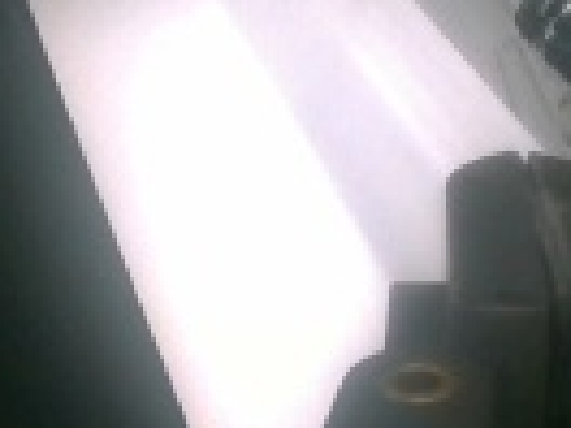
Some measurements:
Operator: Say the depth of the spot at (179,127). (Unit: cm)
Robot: 17.2 cm or so.
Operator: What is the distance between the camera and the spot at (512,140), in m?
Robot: About 0.142 m.
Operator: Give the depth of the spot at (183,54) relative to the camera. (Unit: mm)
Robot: Depth: 184 mm.
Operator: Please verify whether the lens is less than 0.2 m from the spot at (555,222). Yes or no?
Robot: yes
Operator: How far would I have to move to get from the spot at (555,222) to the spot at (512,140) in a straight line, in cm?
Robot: Around 5.3 cm.
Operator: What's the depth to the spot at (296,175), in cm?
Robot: 15.5 cm from the camera.
